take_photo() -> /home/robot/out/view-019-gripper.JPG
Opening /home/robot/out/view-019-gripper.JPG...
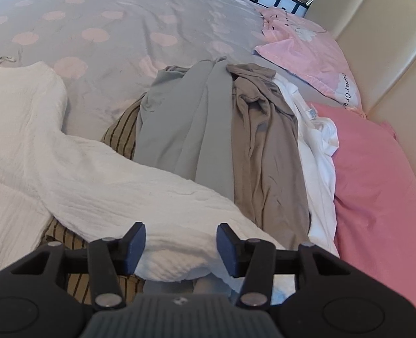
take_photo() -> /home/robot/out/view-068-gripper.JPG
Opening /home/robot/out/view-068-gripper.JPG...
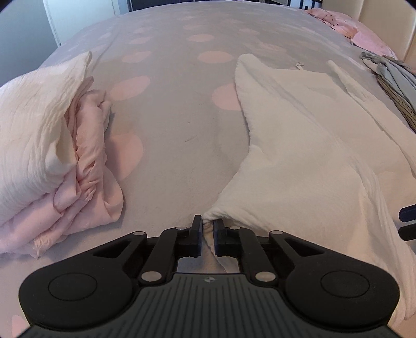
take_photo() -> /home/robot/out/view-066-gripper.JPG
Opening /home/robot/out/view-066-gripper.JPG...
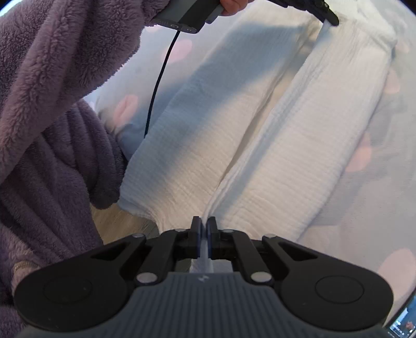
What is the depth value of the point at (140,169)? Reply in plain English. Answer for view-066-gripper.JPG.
That's 259mm.
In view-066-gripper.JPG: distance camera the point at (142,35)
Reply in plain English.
The point at (142,35) sits about 392mm away.
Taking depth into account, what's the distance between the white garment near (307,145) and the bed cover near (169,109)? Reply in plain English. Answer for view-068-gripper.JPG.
The distance is about 184mm.
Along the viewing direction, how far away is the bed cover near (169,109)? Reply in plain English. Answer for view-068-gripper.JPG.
Around 257mm.
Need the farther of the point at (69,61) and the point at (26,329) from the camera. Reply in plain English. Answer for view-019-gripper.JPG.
I think the point at (69,61).
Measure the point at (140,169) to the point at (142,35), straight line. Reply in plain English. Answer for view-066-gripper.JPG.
389mm or so.
